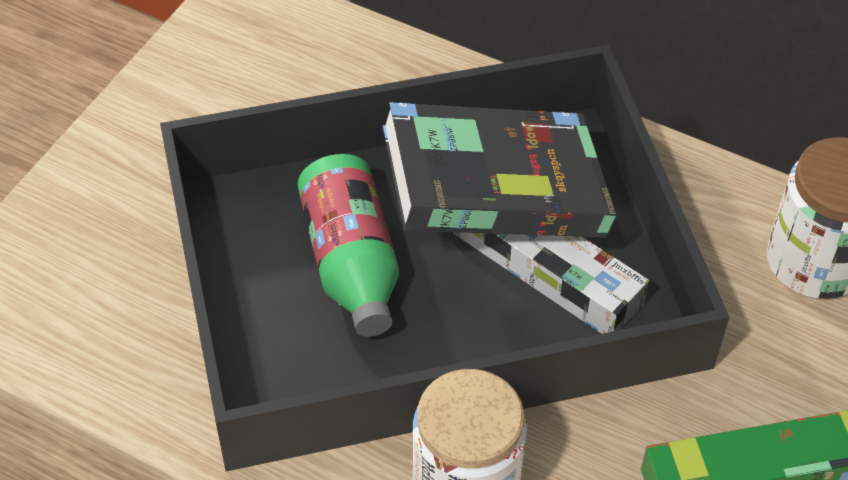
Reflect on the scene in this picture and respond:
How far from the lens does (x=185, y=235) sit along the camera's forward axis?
1.201 meters

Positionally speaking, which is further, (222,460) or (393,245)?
(393,245)

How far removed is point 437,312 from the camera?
1245 mm

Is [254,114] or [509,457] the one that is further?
[254,114]

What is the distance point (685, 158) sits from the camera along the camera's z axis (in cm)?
135.2

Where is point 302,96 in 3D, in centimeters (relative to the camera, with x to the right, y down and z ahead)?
(-11.3, -13.3, 139.3)

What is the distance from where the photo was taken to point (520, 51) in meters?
1.778

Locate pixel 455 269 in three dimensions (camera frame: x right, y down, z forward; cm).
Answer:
(2.7, 2.5, 127.2)

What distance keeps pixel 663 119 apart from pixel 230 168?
61.5 centimetres

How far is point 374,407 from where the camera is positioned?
113.6 cm

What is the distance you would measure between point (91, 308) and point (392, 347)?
25.4 centimetres

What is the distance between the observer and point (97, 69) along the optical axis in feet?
7.575

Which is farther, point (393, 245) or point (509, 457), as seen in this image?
point (393, 245)

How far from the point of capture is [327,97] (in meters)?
1.292

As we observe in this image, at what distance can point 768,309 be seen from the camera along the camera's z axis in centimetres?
125.4

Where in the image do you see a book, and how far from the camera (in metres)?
(496,171), 1.207 metres

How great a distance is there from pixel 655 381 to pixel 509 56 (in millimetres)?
678

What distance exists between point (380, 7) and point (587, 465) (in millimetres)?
843
